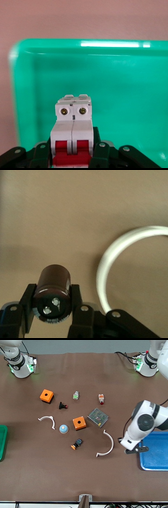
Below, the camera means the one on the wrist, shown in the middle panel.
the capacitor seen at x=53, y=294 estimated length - 48mm
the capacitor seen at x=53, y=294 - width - 26mm
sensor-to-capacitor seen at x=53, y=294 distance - 128mm
